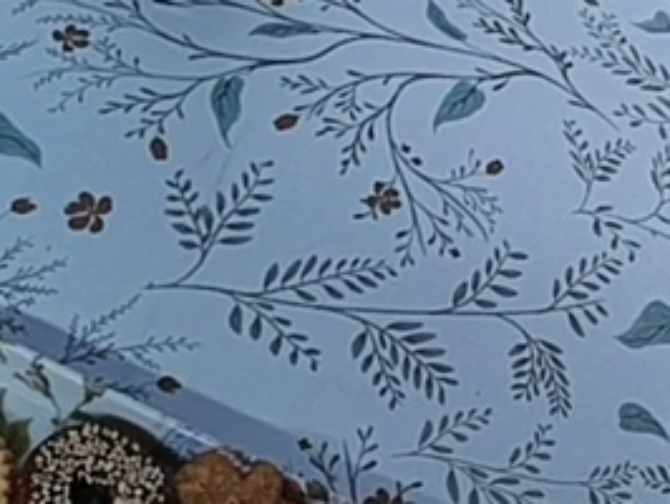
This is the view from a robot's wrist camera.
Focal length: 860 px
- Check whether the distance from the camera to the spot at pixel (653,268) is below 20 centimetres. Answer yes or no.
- no
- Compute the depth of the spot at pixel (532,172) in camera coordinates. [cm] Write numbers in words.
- thirty-four centimetres
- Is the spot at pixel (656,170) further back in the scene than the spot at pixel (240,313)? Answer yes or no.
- yes
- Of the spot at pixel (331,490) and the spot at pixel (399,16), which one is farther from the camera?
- the spot at pixel (399,16)
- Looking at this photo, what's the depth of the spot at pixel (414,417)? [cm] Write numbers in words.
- twenty-eight centimetres
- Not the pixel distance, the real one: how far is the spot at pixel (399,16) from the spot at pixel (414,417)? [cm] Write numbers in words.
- eighteen centimetres
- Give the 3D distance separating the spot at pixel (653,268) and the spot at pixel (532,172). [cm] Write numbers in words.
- six centimetres
